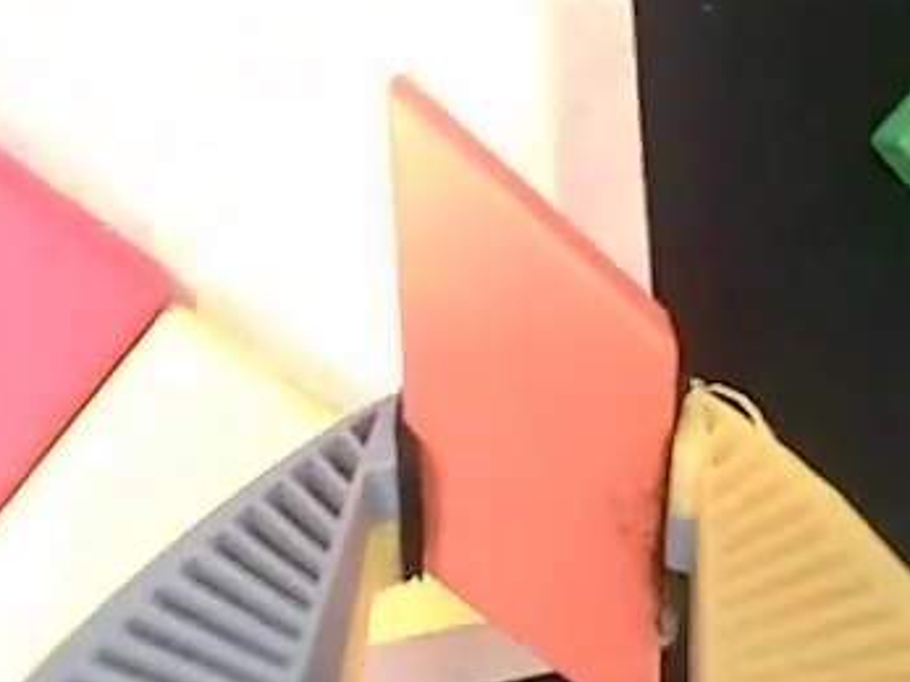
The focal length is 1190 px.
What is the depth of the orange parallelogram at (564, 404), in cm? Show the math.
True size ≈ 3.0 cm
Endpoints: (402, 411), (677, 400)
Apparent size = √((677 − 402)² + (411 − 400)²) = 275 px
Distance from the camera = focal length × true size ÷ apparent size = 1190 × 3.0 ÷ 275 = 13.0 cm
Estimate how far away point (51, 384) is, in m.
0.15
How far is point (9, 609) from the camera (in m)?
0.15
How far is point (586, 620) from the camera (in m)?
0.14
